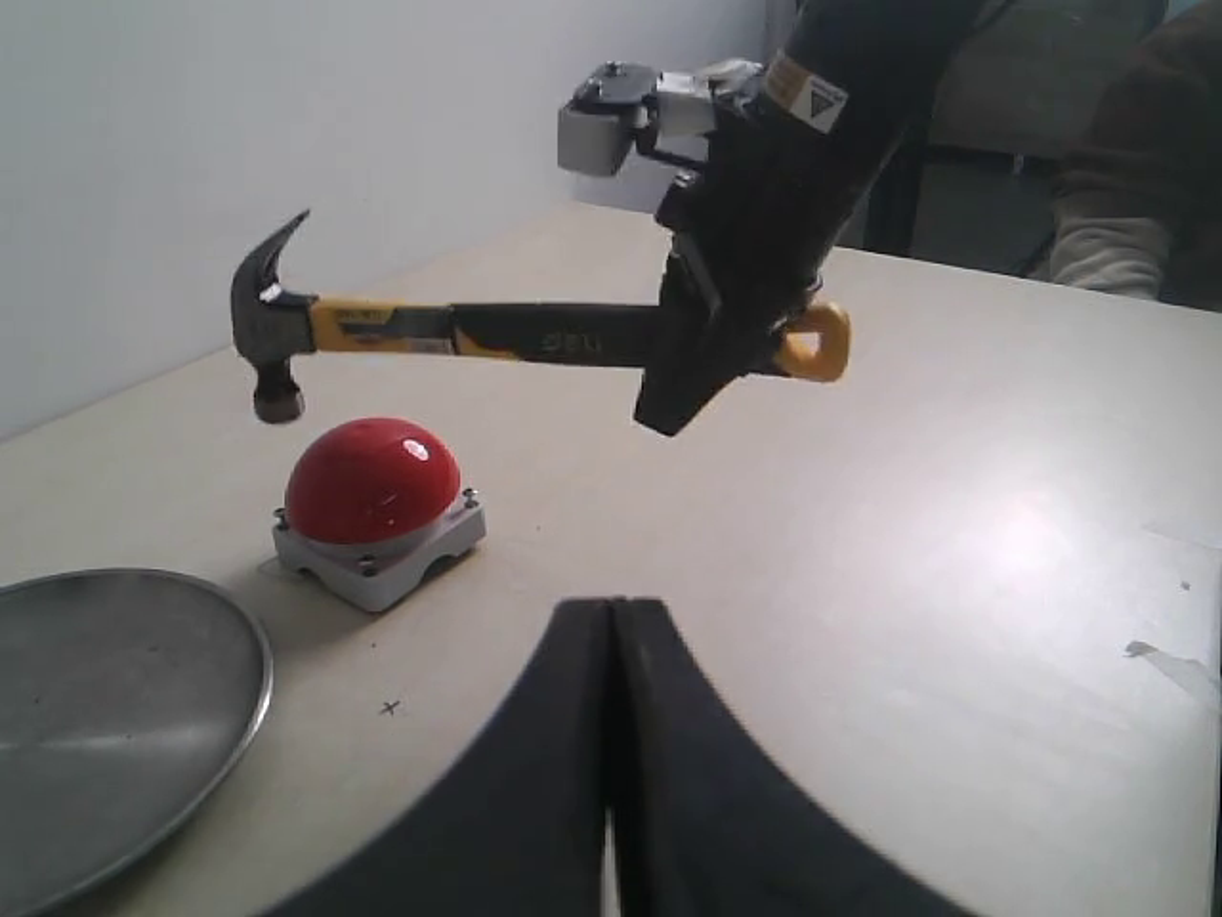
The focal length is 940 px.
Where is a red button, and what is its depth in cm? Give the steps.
Position in the image: (375, 478)
Endpoints: (289, 481), (459, 481)
Size in pixels = 459 - 289 = 170 px
True size ≈ 8.8 cm
Distance from the camera = focal length * true size / size in pixels = 940 * 8.8 / 170 = 48.7 cm
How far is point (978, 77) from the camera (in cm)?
397.4
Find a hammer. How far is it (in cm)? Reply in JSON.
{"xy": [277, 323], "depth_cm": 38.6}
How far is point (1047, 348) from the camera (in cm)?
77.0
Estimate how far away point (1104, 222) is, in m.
1.103
